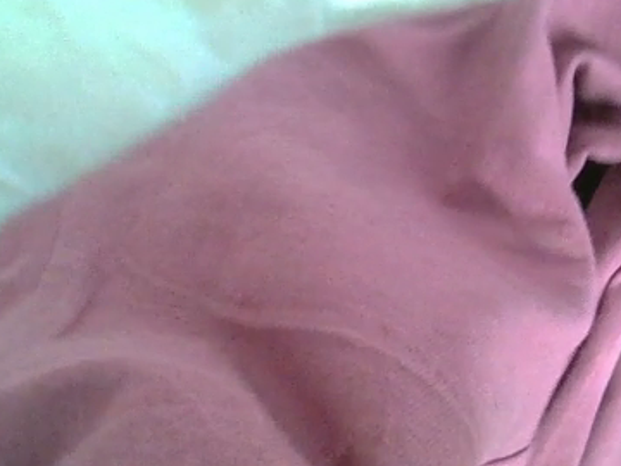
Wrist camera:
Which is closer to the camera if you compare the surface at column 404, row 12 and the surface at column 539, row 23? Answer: The surface at column 539, row 23, by the look of it.
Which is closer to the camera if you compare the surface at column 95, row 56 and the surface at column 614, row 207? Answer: The surface at column 95, row 56, by the look of it.
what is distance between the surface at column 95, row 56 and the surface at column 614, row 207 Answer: Roughly 14.1 cm in a straight line.
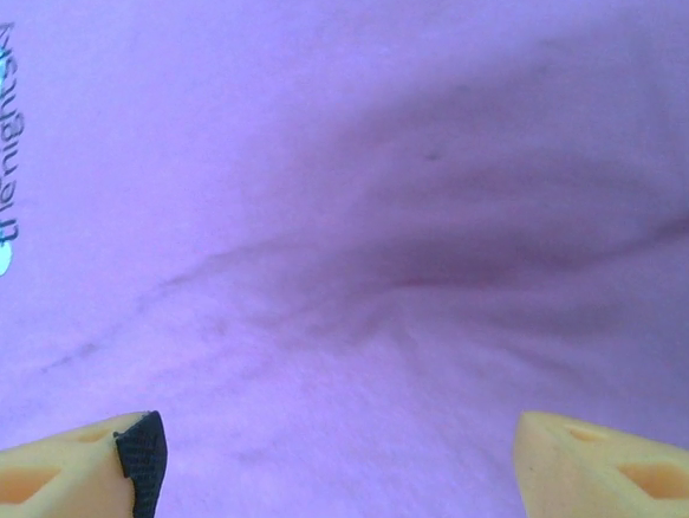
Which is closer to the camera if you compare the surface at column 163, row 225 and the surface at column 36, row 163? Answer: The surface at column 163, row 225, by the look of it.
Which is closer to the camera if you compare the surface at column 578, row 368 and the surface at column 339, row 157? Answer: The surface at column 578, row 368, by the look of it.
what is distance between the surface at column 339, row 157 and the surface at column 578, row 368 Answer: Roughly 10.5 cm in a straight line.
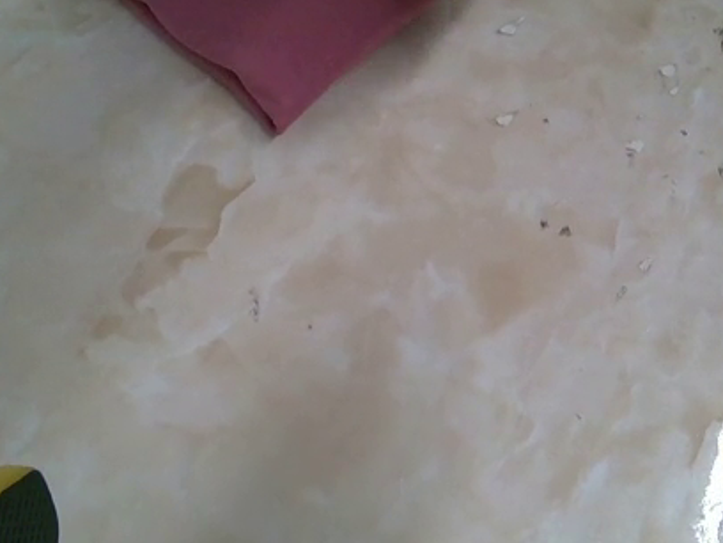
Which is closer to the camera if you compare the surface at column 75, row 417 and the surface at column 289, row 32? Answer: The surface at column 75, row 417, by the look of it.
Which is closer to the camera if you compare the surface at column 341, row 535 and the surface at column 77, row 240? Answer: The surface at column 341, row 535, by the look of it.
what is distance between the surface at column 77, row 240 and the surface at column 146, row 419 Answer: Roughly 7.2 cm in a straight line.
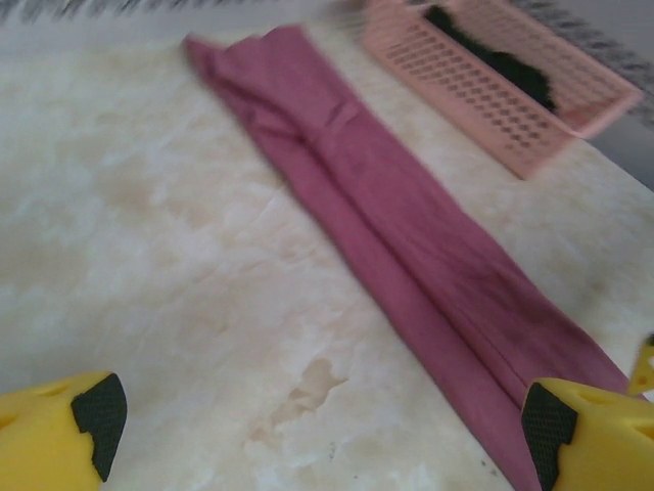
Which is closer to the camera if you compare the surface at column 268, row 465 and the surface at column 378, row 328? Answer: The surface at column 268, row 465, by the look of it.
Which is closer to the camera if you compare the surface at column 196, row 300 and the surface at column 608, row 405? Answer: The surface at column 608, row 405, by the look of it.
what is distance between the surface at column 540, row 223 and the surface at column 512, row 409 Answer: Roughly 24.0 cm in a straight line.
